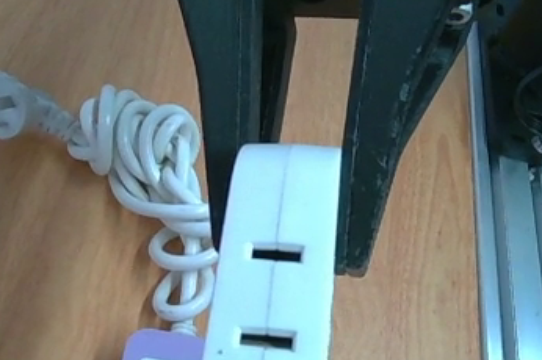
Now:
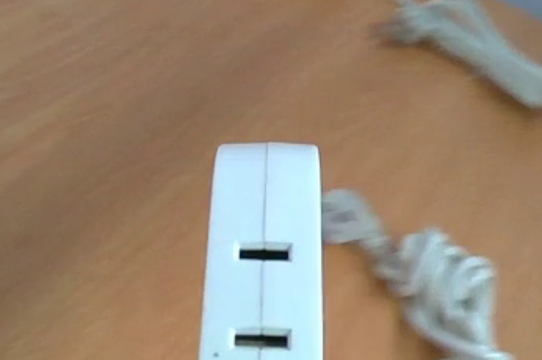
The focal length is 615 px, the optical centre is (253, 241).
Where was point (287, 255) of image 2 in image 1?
moved
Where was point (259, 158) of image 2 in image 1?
moved
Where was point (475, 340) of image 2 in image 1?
[182, 198]
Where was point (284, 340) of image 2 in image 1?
moved
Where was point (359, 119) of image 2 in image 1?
out of view
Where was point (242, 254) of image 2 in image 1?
moved
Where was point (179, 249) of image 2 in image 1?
out of view
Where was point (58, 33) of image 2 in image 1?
out of view
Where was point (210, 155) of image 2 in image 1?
out of view
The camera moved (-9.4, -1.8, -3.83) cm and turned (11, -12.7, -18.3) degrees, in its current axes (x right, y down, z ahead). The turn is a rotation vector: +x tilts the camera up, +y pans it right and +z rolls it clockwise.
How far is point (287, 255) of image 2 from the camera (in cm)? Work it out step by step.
Same point in image 1: it moved, so can't triangulate
Estimated depth ≈ 8.7 cm
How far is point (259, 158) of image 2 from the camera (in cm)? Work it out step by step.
Same point in image 1: it moved, so can't triangulate
Estimated depth ≈ 9.5 cm
